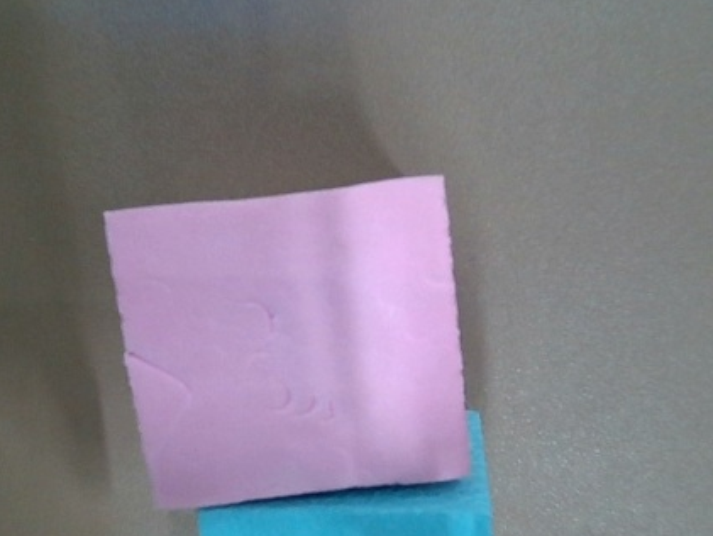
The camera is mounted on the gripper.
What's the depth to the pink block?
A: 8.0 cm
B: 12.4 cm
B
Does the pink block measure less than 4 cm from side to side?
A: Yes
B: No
B
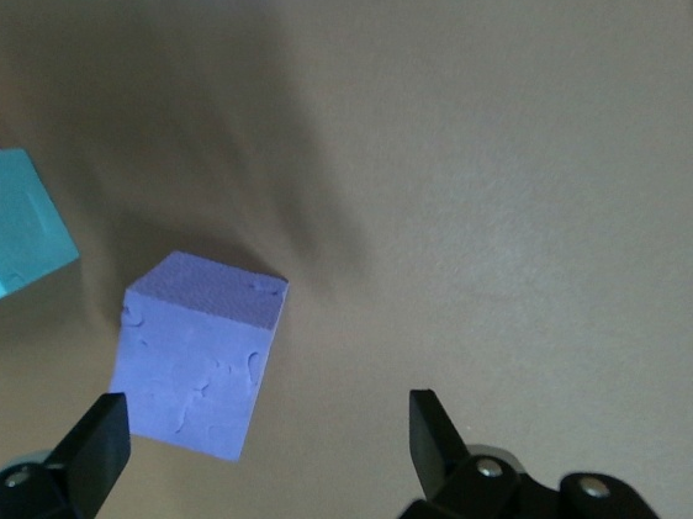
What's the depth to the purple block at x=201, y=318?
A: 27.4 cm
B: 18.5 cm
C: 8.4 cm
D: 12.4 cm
B
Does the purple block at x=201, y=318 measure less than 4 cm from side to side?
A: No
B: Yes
A
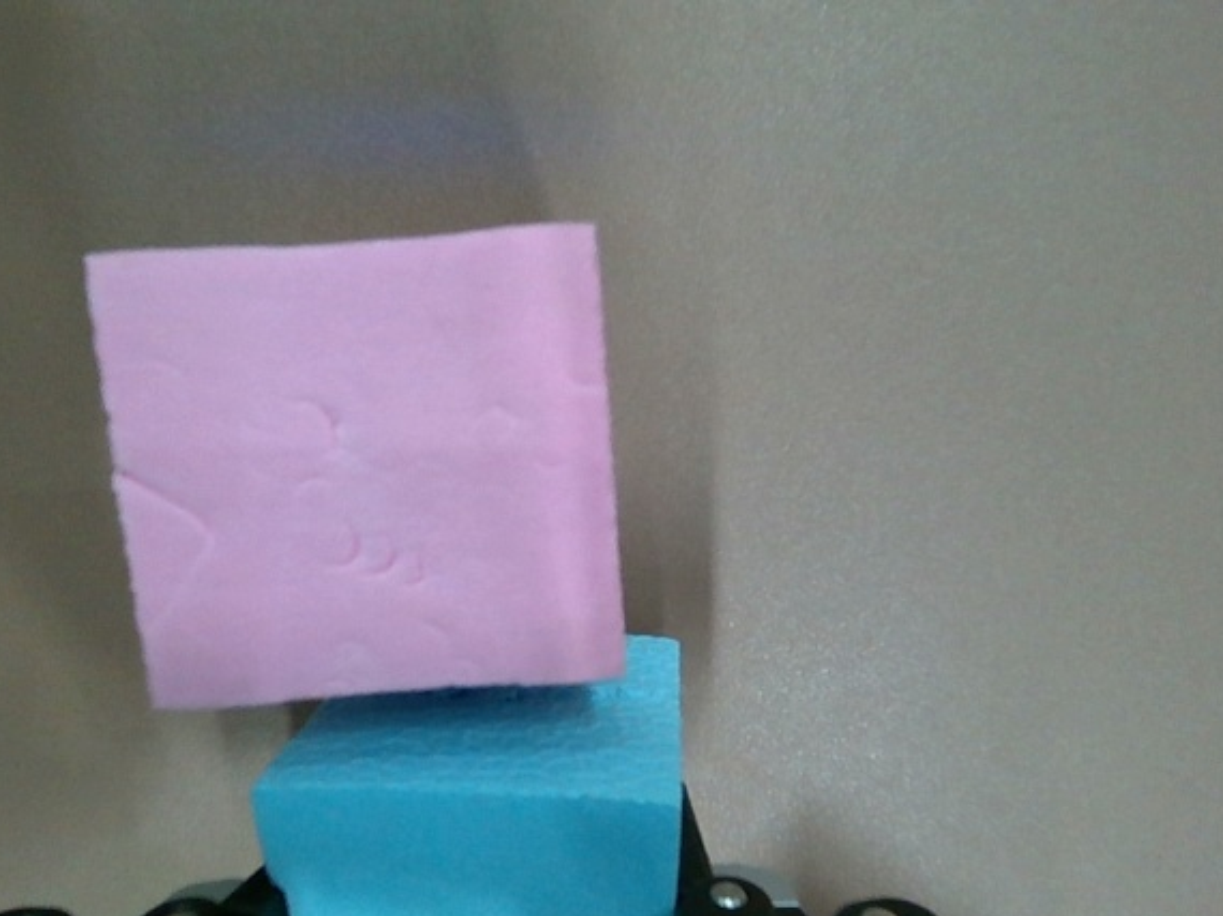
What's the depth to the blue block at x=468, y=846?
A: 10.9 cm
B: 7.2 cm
A
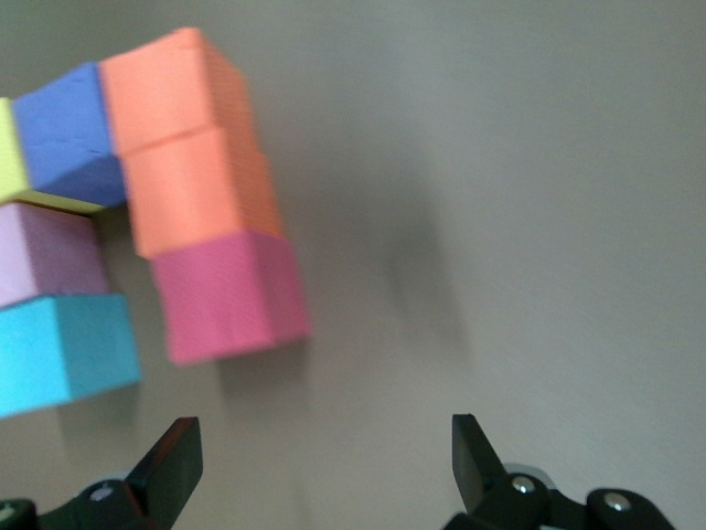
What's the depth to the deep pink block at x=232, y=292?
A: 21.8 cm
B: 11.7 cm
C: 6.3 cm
A
